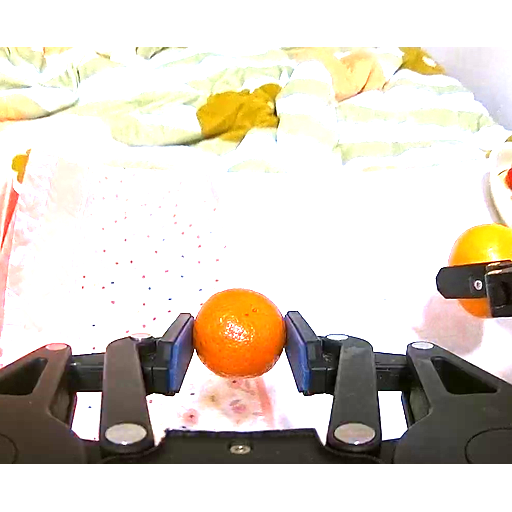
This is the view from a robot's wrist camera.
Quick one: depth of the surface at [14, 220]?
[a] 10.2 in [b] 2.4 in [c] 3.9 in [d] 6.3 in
[a] 10.2 in
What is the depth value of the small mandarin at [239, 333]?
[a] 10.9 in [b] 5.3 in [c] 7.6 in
[b] 5.3 in
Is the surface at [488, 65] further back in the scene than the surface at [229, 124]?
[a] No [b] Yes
[b] Yes
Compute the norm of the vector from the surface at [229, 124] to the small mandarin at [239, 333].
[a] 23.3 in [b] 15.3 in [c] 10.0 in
[a] 23.3 in
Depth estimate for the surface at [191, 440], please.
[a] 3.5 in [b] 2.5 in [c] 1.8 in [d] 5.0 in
[b] 2.5 in
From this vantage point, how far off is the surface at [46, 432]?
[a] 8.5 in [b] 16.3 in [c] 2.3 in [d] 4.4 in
[c] 2.3 in
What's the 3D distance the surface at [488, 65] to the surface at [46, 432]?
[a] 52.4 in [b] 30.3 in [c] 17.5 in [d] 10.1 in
[a] 52.4 in
